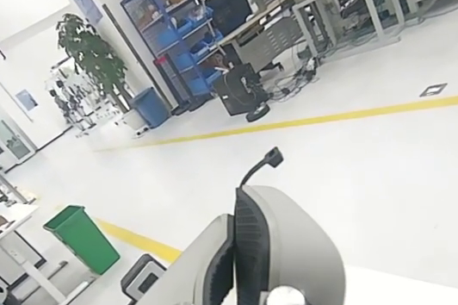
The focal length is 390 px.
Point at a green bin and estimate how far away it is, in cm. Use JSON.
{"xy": [71, 226], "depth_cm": 246.8}
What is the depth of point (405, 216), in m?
1.59
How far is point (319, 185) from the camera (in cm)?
213.3
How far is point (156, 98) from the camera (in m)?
5.57
